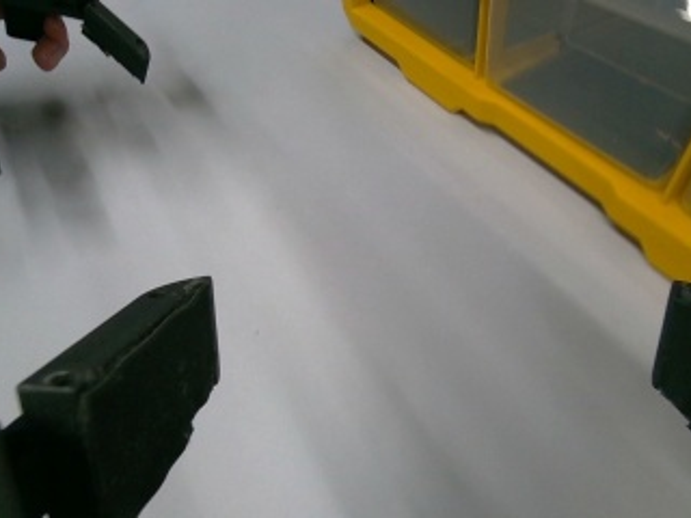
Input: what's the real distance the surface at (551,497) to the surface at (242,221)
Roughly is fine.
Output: 0.18 meters
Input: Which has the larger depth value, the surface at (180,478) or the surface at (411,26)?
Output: the surface at (411,26)
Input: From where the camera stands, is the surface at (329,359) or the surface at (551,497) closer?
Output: the surface at (551,497)
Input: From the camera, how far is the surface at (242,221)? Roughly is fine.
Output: 0.25 meters
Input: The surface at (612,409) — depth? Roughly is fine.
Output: 0.16 meters
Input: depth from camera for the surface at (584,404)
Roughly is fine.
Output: 0.16 meters
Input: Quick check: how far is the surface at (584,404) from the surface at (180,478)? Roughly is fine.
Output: 0.15 meters
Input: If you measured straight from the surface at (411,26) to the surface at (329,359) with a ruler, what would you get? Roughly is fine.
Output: 0.21 meters
